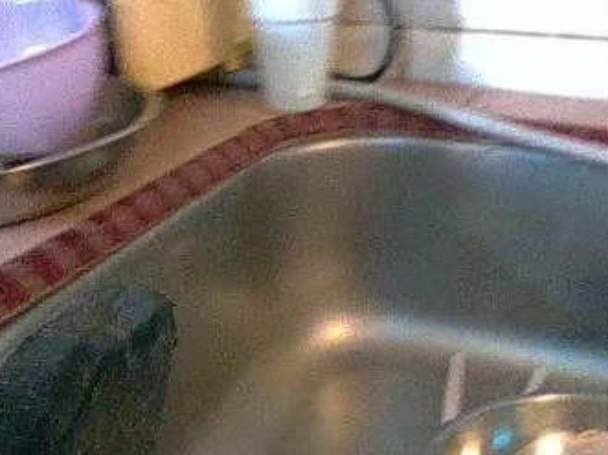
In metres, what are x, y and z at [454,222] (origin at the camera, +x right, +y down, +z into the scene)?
(0.089, -0.003, 0.435)

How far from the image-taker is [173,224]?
1.156 feet

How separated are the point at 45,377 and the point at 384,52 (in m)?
0.45

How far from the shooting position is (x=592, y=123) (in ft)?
1.37

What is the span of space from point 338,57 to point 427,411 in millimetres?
242

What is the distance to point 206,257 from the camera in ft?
1.25

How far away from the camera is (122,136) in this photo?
32.7cm

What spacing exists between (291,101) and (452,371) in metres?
0.19

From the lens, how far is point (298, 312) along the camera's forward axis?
0.45 metres

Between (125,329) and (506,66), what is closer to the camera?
(125,329)

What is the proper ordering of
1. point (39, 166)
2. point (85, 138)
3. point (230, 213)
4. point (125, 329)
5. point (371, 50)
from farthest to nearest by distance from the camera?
point (371, 50) → point (230, 213) → point (85, 138) → point (39, 166) → point (125, 329)

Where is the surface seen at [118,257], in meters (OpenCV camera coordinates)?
(-0.079, 0.013, 0.320)

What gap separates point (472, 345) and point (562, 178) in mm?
116

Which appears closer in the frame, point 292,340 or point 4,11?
point 4,11

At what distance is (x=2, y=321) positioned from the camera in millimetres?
264

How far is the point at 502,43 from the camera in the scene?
478 mm

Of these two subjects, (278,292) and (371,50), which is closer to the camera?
(278,292)

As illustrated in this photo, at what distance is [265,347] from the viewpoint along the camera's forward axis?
1.405 feet

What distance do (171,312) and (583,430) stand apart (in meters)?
0.27

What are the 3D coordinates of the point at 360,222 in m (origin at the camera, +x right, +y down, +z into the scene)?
(0.035, -0.003, 0.447)

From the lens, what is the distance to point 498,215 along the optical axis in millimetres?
422

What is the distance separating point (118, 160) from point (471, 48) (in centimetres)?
25.9

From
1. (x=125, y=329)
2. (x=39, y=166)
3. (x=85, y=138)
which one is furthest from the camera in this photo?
(x=85, y=138)
